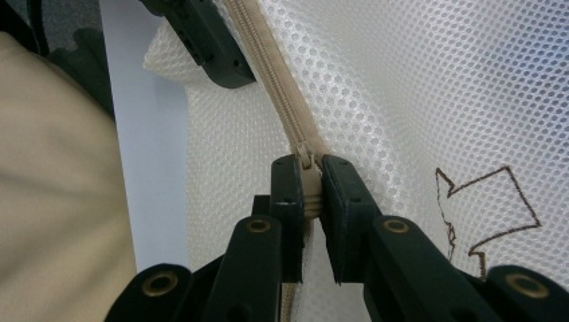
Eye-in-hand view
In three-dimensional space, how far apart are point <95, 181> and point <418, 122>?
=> Around 224mm.
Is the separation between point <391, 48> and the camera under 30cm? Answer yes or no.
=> yes
